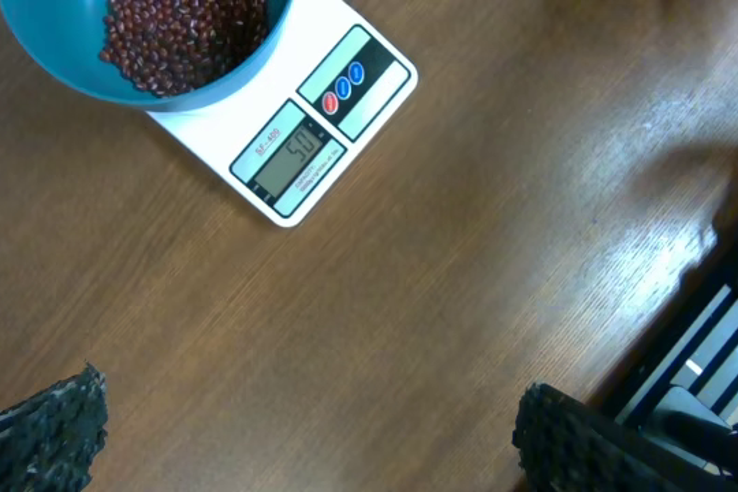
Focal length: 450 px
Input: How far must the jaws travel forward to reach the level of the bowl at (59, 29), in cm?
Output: 22.6 cm
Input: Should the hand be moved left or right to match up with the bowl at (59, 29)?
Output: left
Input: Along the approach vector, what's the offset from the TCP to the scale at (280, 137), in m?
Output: 0.247 m
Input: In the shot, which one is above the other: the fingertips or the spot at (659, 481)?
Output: the fingertips
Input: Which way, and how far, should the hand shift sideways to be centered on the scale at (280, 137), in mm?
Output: 28 mm left
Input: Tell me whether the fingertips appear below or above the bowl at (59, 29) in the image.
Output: below
